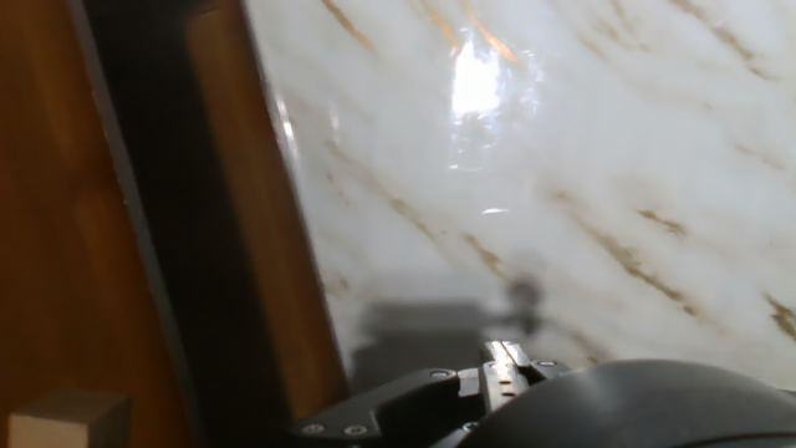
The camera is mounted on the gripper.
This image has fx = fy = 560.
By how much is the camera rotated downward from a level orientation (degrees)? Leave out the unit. 84
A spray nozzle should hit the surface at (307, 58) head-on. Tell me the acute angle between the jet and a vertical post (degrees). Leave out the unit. 0
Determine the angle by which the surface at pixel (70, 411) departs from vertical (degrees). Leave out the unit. 0
